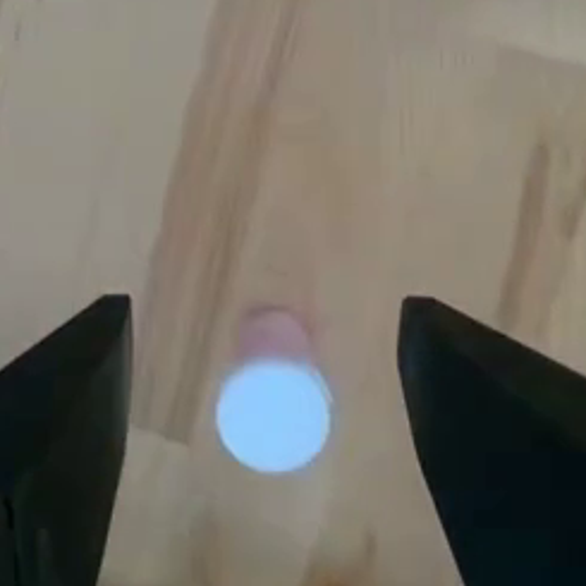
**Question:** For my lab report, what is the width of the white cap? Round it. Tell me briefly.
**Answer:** Close to 3 centimetres.

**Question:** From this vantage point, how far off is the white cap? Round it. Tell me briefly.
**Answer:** Roughly 18 centimetres from the viewpoint.

